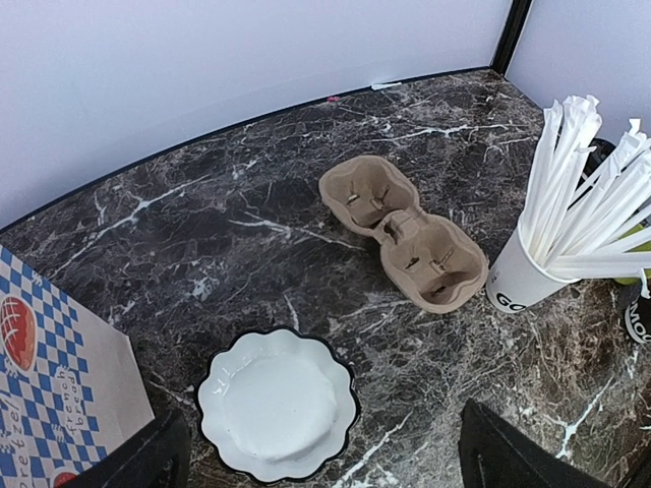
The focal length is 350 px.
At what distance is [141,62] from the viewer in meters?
0.388

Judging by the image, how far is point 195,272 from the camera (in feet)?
1.264

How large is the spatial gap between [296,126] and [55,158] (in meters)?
0.383

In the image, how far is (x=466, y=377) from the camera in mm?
321

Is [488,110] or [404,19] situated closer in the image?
[404,19]

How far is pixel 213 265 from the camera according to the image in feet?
1.280

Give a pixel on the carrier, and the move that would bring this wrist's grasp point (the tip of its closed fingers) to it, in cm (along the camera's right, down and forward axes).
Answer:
(402, 234), offset (8.9, -6.6, 27.3)

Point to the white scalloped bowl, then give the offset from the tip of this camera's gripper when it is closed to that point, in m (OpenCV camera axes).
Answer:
(277, 402), offset (-0.040, 0.093, 0.212)

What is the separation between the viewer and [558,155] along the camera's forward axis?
0.707ft

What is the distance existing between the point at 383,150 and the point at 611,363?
43.6cm

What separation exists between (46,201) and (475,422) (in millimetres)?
633

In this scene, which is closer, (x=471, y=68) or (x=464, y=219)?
(x=464, y=219)

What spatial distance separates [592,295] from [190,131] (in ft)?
2.107

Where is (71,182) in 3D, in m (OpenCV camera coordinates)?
(-0.396, -0.101, 0.463)

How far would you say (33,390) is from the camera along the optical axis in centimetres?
14.8

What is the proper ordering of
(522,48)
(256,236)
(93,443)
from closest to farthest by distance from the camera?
(93,443) → (256,236) → (522,48)

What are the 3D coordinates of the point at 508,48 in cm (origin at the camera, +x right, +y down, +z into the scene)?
(44.7, -46.1, 64.3)

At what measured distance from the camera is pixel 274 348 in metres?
0.315

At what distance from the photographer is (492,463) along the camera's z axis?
0.070 metres
